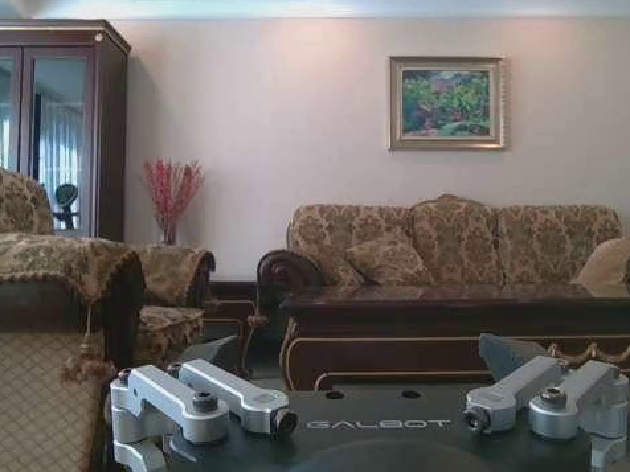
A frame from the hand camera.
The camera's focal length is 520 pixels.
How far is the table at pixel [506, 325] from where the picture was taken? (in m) I'd say 1.38 m.
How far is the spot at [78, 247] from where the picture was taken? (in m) I'd say 1.08 m.
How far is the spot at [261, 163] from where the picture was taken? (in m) I'd say 3.52 m.
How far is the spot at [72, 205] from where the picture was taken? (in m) I'd say 3.19 m.
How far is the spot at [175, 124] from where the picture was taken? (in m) I'd say 3.55 m.
